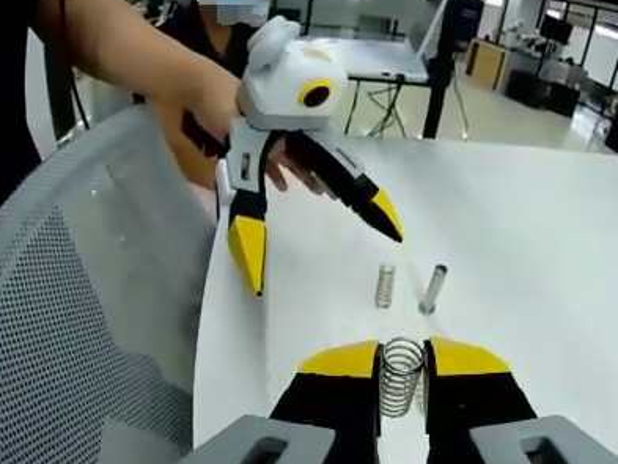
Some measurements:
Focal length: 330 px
the point at (181,301) camera range (centimetres)	31.6
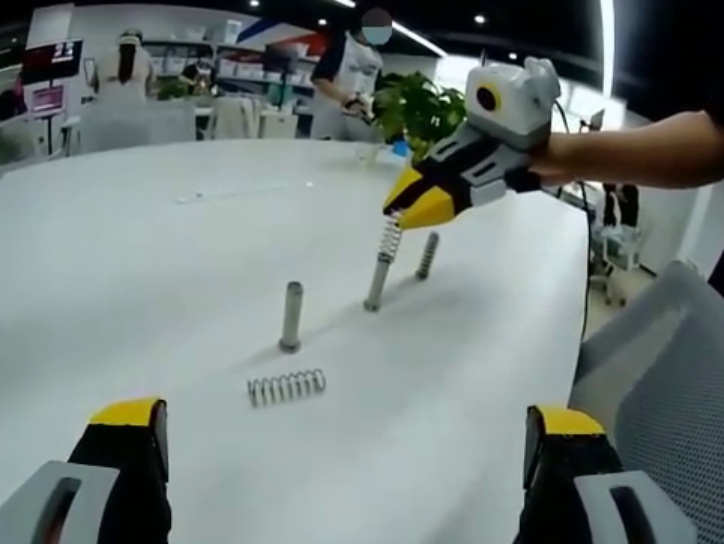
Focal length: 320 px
the point at (419,382) camera range (centimetres)	23.5
